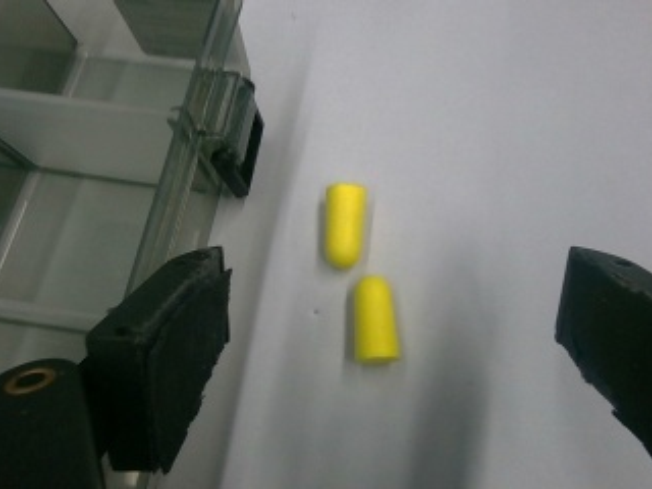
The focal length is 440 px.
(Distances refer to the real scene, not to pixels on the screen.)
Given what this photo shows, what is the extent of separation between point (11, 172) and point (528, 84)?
17.6cm

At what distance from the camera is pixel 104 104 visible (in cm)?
10.8

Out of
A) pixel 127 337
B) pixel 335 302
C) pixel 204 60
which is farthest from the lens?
pixel 335 302

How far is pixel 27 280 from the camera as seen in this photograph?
0.140 m

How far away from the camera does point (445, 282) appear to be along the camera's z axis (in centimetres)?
13.6

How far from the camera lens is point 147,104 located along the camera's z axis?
0.158 m

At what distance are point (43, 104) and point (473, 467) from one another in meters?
0.146

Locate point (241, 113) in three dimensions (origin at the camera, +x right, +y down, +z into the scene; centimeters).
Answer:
(-2.3, -3.6, 12.2)

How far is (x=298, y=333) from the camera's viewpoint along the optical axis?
5.25 inches

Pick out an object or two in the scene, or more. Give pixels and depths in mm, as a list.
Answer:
- black latch [237,153]: 122 mm

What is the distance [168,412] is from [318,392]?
2.57 inches

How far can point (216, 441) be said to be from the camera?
12.5 centimetres

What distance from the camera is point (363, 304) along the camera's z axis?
4.89 inches

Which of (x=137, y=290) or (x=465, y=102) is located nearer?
(x=137, y=290)

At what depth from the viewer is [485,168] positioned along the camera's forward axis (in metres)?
0.147

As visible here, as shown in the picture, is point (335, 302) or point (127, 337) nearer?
point (127, 337)

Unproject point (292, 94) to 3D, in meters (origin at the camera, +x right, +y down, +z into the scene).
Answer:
(-0.012, -0.054, 0.159)

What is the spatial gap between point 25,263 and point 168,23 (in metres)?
0.087
